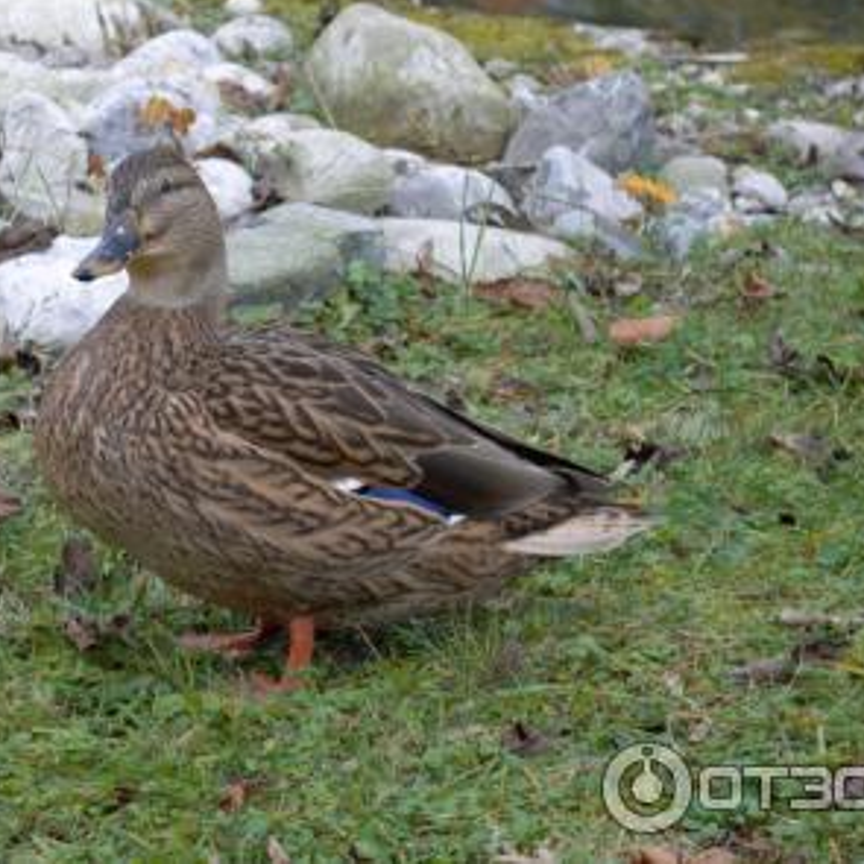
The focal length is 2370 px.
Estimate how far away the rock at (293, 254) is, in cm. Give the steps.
Endpoints: (226, 250), (378, 250)
True span ≈ 38.6 cm
Span in the image = 378 − 226 = 152 px
Distance = focal length × true span / span in the image = 2370 × 38.6 / 152 = 601.9 cm
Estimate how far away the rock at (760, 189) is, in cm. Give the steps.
Endpoints: (732, 179), (789, 198)
True span ≈ 17.8 cm
Span in the image = √((789 − 732)² + (198 − 179)²) = 60 px
Distance = focal length × true span / span in the image = 2370 × 17.8 / 60 = 703.1 cm
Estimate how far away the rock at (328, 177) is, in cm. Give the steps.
Endpoints: (263, 157), (393, 179)
True span ≈ 36.7 cm
Span in the image = √((393 − 263)² + (179 − 157)²) = 132 px
Distance = focal length × true span / span in the image = 2370 × 36.7 / 132 = 658.9 cm
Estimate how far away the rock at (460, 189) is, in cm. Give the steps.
Endpoints: (389, 193), (514, 203)
True span ≈ 35.1 cm
Span in the image = √((514 − 389)² + (203 − 193)²) = 125 px
Distance = focal length × true span / span in the image = 2370 × 35.1 / 125 = 665.5 cm
